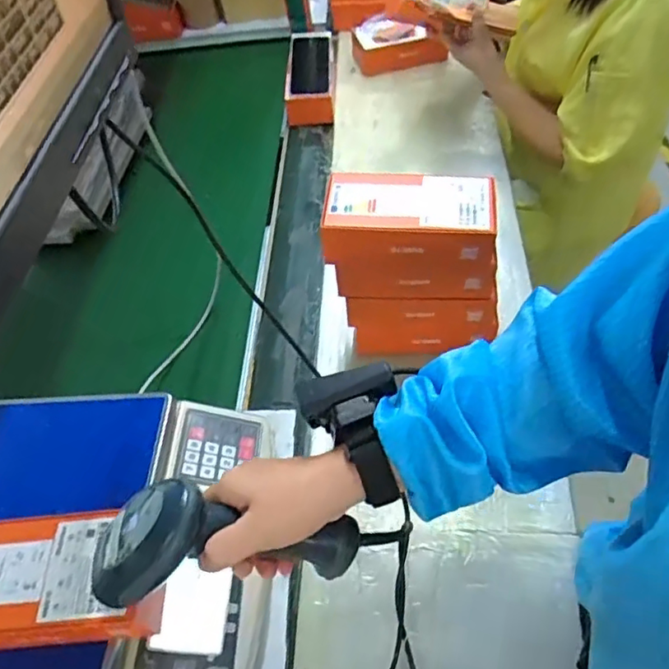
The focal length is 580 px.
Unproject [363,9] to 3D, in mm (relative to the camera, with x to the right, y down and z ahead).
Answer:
(68, -755, 1383)

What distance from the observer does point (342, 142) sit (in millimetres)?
1096

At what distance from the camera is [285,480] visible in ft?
1.25

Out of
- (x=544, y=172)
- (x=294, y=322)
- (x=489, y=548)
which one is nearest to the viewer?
(x=489, y=548)

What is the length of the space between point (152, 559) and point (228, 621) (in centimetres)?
19.5

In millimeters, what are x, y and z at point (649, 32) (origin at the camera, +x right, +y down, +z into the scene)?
(432, -413, 798)

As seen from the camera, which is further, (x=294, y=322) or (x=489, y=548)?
(x=294, y=322)

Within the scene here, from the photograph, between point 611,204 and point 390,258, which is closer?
point 390,258

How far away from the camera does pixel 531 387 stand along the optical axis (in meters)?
0.36

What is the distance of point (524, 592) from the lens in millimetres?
580

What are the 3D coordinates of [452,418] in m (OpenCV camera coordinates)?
(0.074, 0.053, 0.359)

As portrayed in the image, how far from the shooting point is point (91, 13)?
38.9 cm

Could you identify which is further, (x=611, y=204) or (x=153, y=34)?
(x=153, y=34)

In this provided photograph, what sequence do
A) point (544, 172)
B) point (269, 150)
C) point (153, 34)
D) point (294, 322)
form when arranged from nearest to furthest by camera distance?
point (294, 322)
point (544, 172)
point (269, 150)
point (153, 34)

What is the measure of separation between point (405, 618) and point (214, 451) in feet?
0.86

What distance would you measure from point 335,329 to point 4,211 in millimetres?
559

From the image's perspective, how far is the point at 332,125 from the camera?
1.13 meters

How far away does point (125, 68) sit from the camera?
1.413 ft

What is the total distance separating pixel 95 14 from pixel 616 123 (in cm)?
76.8

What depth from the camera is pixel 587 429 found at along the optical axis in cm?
35.5

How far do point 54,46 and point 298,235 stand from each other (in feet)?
1.99

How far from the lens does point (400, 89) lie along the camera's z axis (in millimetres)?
1166

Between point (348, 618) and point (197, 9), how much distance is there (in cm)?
139.4
